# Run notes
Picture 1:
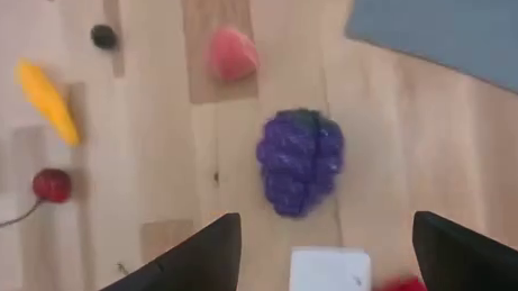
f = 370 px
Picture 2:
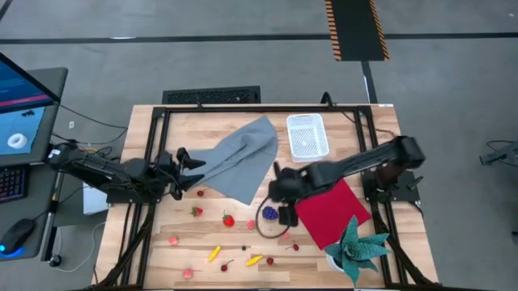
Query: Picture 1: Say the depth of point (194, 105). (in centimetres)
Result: 24.6 cm
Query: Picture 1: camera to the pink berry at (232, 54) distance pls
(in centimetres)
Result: 21.8 cm
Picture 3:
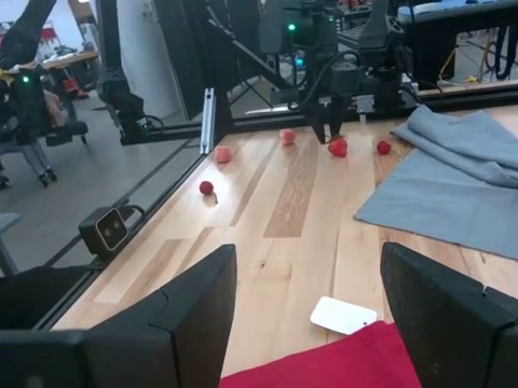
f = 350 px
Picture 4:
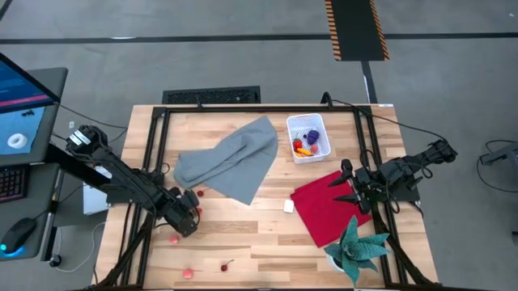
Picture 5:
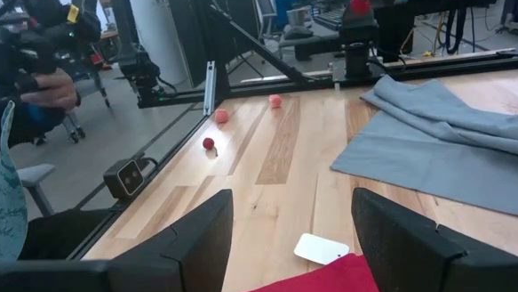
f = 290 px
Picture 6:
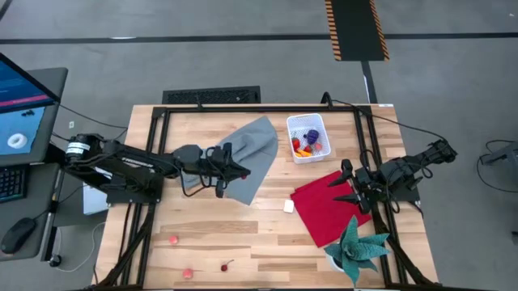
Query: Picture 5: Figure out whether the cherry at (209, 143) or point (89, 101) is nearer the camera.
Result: the cherry at (209, 143)
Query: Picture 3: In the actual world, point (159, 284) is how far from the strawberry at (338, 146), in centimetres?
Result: 35.5 cm
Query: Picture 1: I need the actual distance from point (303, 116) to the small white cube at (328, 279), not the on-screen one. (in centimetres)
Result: 10.3 cm
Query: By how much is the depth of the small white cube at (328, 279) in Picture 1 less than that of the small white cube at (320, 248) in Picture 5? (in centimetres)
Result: 7.2 cm
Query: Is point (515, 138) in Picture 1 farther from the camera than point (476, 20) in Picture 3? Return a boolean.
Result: false
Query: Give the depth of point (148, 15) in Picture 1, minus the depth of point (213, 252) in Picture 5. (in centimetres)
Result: 17.7 cm
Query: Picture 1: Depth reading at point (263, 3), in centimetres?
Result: 24.2 cm
